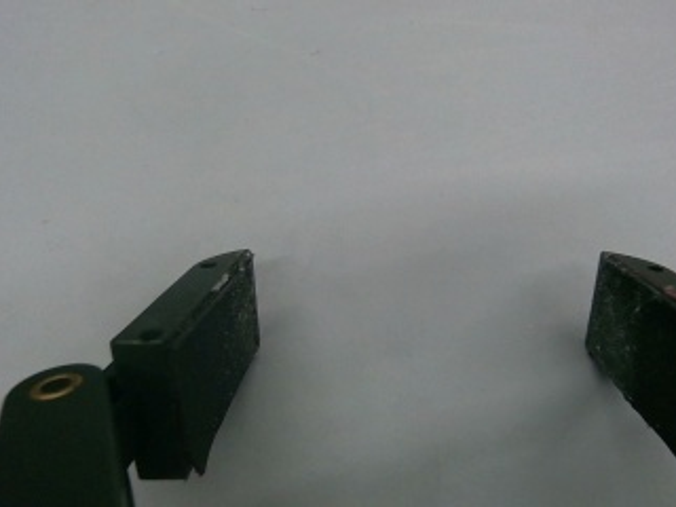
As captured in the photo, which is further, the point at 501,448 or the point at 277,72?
the point at 277,72

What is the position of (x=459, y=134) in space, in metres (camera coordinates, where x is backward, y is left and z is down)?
(-0.140, -0.038, -0.037)

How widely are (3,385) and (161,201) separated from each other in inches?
2.36

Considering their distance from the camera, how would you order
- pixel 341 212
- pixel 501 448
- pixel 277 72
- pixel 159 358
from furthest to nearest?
1. pixel 277 72
2. pixel 341 212
3. pixel 501 448
4. pixel 159 358

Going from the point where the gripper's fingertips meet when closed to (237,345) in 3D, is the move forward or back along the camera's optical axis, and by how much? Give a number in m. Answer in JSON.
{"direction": "back", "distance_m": 0.023}

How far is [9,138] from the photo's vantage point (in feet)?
0.505

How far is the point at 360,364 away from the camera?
0.374 feet

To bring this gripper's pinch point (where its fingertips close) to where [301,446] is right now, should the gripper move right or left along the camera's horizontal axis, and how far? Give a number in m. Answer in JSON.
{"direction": "left", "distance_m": 0.028}

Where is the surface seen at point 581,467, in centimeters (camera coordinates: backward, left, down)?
(-10.0, -5.6, 4.9)

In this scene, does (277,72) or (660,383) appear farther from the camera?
(277,72)

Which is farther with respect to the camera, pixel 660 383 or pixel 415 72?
pixel 415 72

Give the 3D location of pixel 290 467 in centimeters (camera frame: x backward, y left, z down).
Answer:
(-10.5, 1.1, 4.9)

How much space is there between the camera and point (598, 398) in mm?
106

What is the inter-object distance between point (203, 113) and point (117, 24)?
5.6 cm

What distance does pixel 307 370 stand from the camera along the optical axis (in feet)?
0.376

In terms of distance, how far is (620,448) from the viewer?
0.101 meters

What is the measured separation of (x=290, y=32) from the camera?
0.164m

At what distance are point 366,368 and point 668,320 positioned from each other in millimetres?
66

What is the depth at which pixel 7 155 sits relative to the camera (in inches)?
5.95

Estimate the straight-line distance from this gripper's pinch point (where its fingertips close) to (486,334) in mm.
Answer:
23

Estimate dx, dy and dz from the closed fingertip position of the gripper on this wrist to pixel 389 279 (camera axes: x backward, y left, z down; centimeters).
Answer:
(-1.1, 0.6, 0.0)

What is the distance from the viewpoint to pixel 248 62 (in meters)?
0.160

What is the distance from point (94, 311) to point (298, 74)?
0.313 ft

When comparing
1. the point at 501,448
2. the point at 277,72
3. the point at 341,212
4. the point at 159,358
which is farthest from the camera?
the point at 277,72

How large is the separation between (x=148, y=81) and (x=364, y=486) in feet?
0.467

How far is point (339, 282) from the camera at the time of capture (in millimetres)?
124

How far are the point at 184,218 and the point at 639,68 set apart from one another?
0.154 meters
